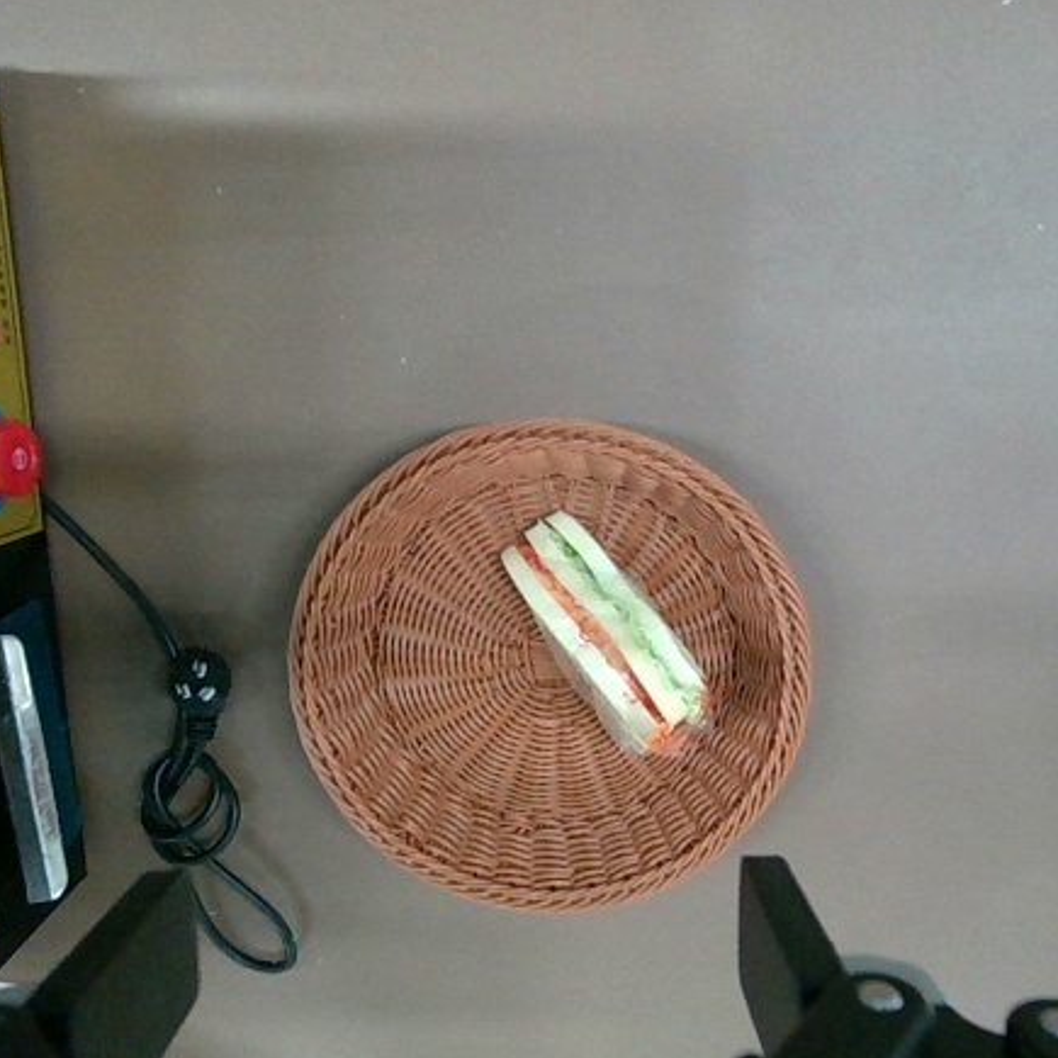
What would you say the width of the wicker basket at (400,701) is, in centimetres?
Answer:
29.4
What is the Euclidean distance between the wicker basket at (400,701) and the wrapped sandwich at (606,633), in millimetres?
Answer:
165
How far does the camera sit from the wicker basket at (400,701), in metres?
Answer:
0.580
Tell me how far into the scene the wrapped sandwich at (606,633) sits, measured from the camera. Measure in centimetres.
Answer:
48.6
